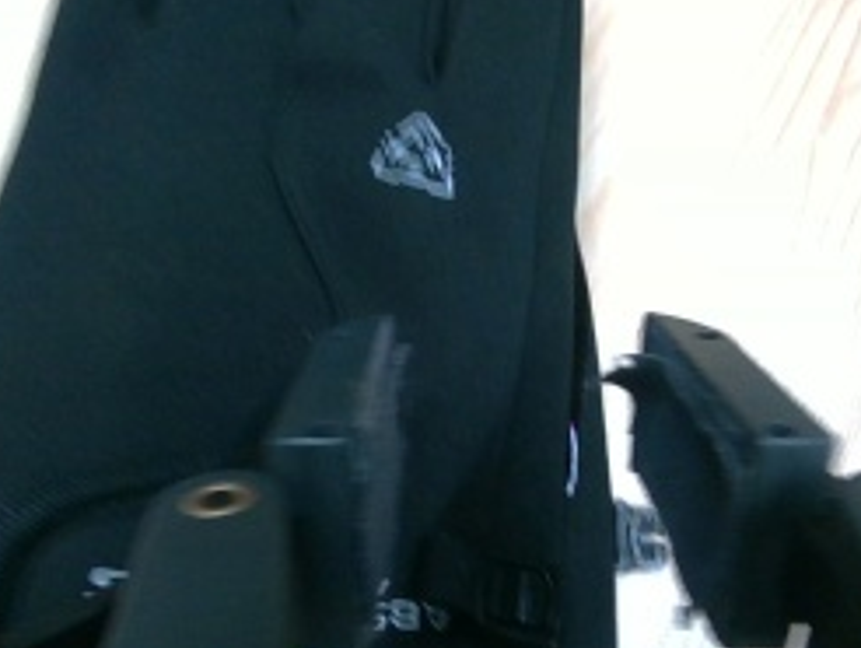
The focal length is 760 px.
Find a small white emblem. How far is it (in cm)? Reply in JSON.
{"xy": [411, 162], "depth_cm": 15.2}
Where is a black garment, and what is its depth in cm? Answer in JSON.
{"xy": [222, 218], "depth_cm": 14.6}
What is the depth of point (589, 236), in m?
0.16
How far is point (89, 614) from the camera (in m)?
0.07
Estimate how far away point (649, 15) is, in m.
0.19
